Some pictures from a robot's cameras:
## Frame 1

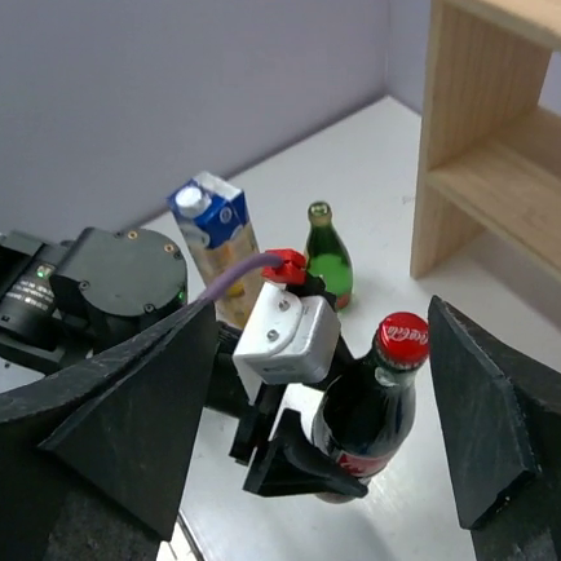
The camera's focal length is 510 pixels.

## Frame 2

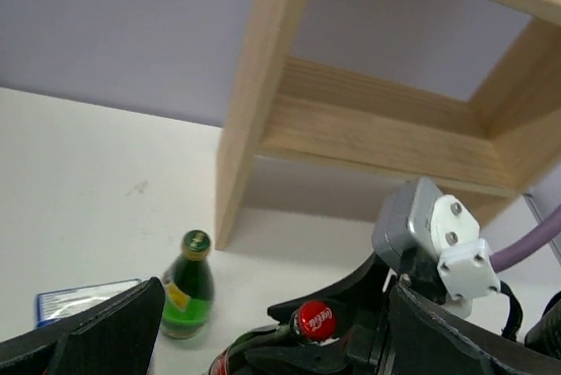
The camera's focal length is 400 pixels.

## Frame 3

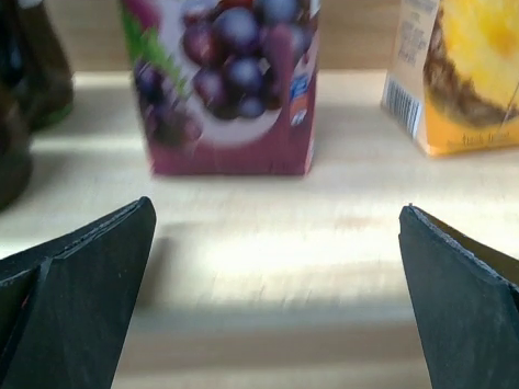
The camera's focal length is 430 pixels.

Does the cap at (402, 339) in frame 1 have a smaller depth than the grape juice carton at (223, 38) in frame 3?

No.

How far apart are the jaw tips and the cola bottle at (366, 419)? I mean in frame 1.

0.175 meters.

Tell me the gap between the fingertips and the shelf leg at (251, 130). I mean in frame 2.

0.308 meters.

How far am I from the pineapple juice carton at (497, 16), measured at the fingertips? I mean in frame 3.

0.124 meters.

